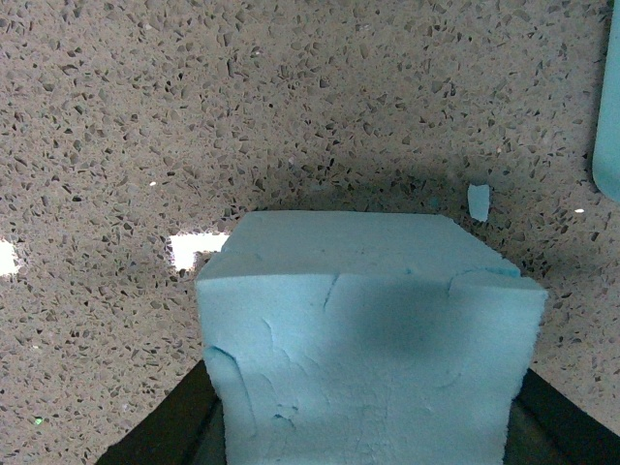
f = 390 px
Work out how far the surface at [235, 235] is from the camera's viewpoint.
Close to 8.6 centimeters.
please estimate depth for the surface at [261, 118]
Looks like 11.2 centimeters.
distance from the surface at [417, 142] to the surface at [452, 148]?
Around 1.1 centimeters, point to point.
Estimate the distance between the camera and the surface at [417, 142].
Looks like 11.3 centimeters.
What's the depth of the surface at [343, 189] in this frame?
11.6 centimeters.
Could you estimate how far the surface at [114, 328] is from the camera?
The depth is 12.8 centimeters.
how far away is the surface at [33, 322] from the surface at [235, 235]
9.2 centimeters
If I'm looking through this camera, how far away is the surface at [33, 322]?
I'd say 12.8 centimeters.
